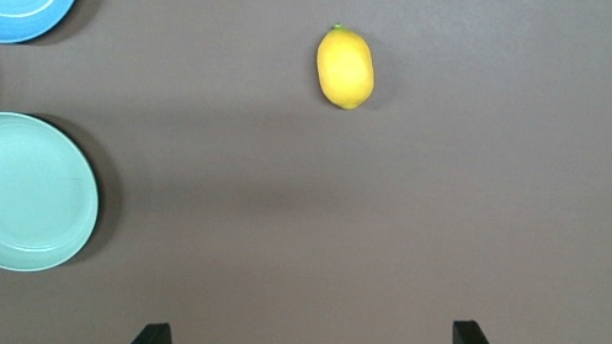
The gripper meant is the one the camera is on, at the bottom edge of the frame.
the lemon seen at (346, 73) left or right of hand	right
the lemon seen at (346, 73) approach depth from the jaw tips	35.6 centimeters
